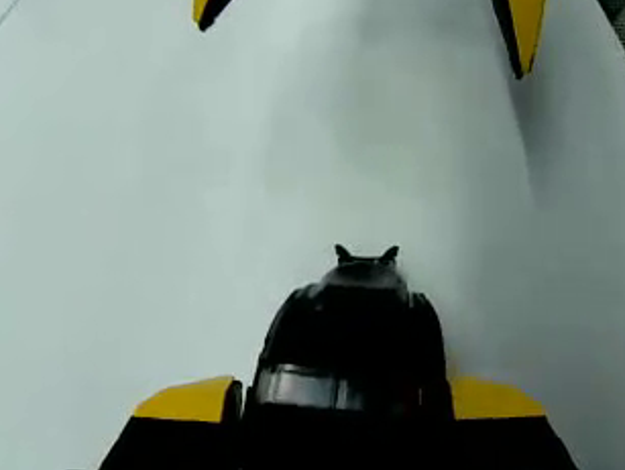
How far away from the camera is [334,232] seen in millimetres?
196

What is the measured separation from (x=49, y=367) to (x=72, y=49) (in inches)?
9.71

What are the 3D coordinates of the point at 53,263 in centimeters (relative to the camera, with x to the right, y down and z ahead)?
(-14.2, 1.9, 20.7)

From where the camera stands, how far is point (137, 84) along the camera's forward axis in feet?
0.84

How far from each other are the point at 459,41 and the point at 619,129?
11.4 centimetres

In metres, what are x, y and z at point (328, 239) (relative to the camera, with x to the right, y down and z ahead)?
(0.007, 0.002, 0.196)

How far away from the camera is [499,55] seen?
230 millimetres

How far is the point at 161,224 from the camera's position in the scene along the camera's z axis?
20.9 centimetres

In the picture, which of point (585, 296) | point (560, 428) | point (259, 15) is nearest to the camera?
point (560, 428)

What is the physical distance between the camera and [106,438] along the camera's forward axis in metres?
0.17

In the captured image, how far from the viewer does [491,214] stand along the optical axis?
191 mm

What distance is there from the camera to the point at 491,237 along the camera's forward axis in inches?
7.34

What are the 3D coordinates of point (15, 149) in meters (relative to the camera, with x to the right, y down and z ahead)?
(-0.212, -0.052, 0.248)

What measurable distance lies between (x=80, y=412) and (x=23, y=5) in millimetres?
432

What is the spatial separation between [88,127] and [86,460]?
0.641 feet

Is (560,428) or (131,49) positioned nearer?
(560,428)

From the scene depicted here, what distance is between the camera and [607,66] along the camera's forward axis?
219 mm

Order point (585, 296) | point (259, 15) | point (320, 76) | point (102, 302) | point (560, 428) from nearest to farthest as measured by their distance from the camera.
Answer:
point (560, 428) → point (585, 296) → point (102, 302) → point (320, 76) → point (259, 15)

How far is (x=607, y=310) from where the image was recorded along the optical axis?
16.4 cm

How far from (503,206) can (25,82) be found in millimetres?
358

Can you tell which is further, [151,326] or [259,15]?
[259,15]

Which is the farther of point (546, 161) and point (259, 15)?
point (259, 15)

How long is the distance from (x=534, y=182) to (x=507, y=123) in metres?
0.04
